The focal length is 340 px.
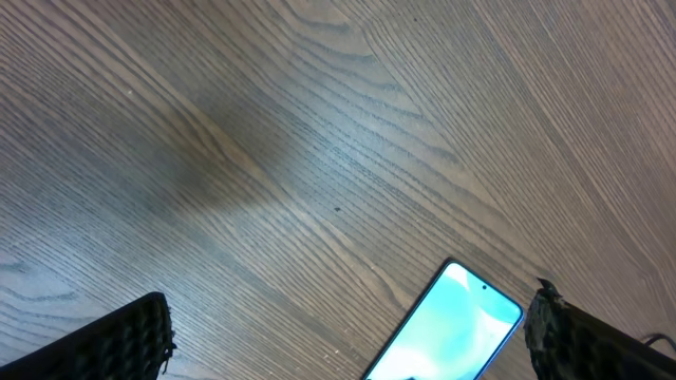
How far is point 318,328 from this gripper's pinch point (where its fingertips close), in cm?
23.4

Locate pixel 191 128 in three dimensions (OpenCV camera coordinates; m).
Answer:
(-0.106, -0.045, 0.246)

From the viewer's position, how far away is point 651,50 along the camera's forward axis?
1.103ft

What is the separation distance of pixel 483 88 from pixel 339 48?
0.436 feet

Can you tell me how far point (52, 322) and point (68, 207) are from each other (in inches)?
3.56

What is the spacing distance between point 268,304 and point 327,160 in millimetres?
132

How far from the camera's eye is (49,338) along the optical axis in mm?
254

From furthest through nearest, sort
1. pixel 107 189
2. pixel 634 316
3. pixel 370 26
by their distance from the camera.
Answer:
1. pixel 634 316
2. pixel 370 26
3. pixel 107 189

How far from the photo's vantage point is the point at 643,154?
36.5cm

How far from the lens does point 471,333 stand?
358mm

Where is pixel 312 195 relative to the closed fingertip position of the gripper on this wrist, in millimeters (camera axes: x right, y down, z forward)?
(-21, -30, 185)

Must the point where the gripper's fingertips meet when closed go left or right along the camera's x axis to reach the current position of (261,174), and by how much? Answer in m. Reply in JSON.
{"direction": "left", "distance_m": 0.059}

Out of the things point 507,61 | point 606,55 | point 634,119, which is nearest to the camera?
point 507,61

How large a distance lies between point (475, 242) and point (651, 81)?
0.802 ft

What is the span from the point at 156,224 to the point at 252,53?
14.5 cm

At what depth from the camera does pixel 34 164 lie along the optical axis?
0.227 meters

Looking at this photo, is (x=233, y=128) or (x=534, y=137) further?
(x=534, y=137)

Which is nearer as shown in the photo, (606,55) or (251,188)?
(251,188)

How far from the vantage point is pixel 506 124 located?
313 millimetres

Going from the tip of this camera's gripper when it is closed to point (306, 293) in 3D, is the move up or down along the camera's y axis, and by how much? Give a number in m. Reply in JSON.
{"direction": "down", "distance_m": 0.056}

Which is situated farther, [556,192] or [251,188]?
[556,192]

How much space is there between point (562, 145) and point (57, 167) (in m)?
0.425

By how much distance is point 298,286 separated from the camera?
29.6 centimetres

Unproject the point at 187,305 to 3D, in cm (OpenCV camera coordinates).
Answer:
(-12.2, 9.2, 27.5)

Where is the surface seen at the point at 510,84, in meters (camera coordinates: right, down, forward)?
(0.154, -0.095, 0.305)

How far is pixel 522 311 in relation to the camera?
1.213 feet

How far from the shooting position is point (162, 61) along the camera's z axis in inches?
9.15
